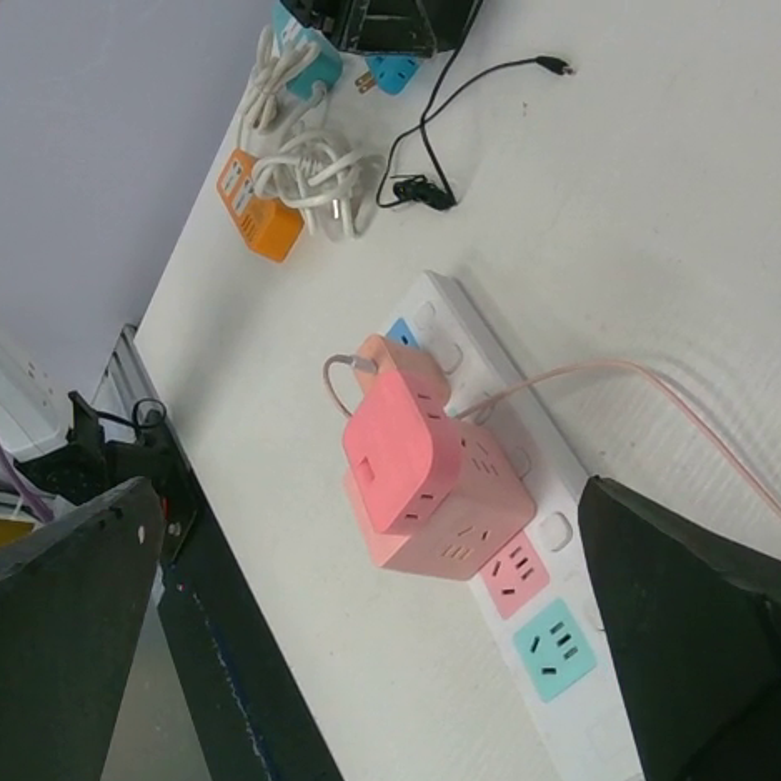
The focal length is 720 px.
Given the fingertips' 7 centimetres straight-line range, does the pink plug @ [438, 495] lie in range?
no
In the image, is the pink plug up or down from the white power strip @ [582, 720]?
up
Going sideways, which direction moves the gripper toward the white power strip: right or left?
right
